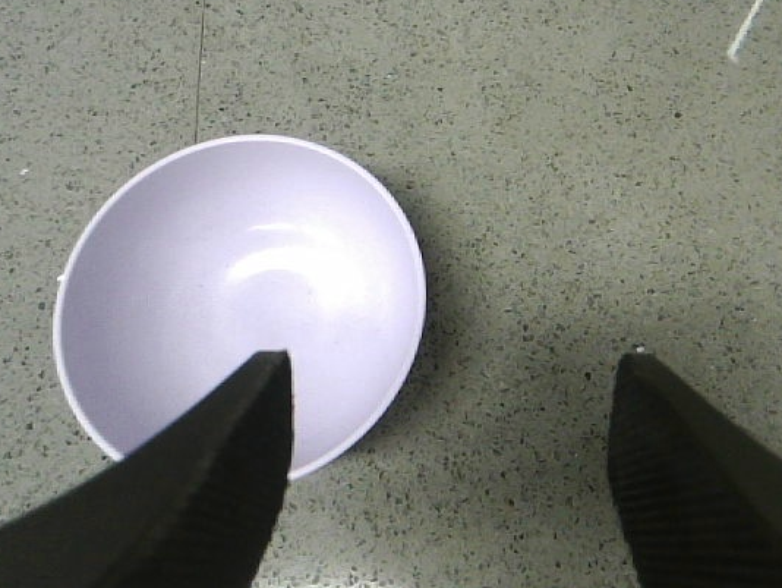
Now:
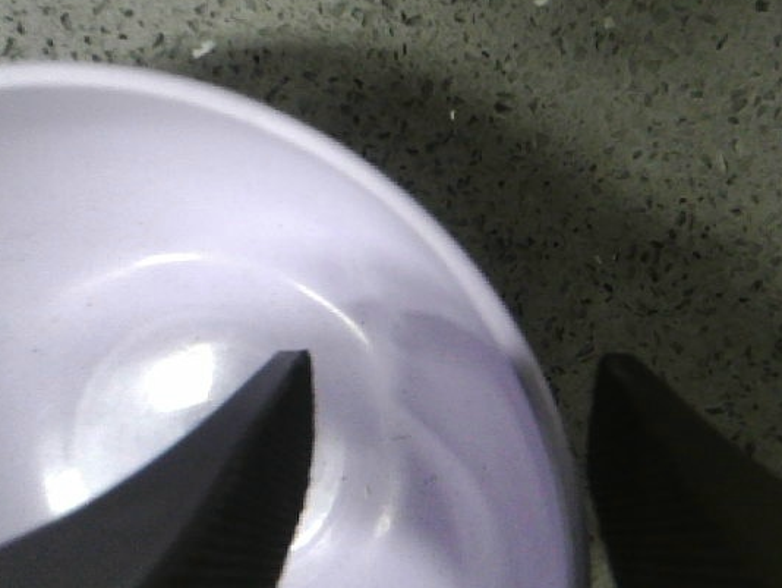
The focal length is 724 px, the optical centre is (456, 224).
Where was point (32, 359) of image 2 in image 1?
[203, 284]
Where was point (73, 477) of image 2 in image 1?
[213, 341]
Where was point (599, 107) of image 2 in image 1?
[447, 184]
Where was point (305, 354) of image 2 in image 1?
on the gripper
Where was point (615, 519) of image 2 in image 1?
on the gripper
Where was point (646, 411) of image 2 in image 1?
on the gripper
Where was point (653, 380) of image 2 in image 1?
on the gripper
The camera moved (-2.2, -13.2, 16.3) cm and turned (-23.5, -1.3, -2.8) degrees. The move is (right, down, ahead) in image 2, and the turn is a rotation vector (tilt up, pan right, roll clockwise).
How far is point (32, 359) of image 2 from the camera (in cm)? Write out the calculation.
In image 1: (203, 284)
Lens distortion: small
With the camera's turn undone = (203, 284) rotated by (23.5, 1.3, 2.8) degrees = (213, -34)
Disparity in y = -34 - 359 = -393 px
Pixels from centre = -34 - 224 = -258 px
Depth = (focal length * move down - pixels from centre * move ahead) / disparity = (724 * (-13.2) - (-258) * 16.3) / (-393) = (-9556.8 - (-4205.4)) / (-393) = -5351.4 / (-393) = 13.6 cm
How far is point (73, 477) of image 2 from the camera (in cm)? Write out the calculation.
In image 1: (213, 341)
Lens distortion: small
With the camera's turn undone = (213, 341) rotated by (23.5, 1.3, 2.8) degrees = (228, 27)
Disparity in y = 27 - 477 = -450 px
Pixels from centre = 27 - 224 = -197 px
Depth = (focal length * move down - pixels from centre * move ahead) / disparity = (724 * (-13.2) - (-197) * 16.3) / (-450) = (-9556.8 - (-3211.1)) / (-450) = -6345.7 / (-450) = 14.1 cm
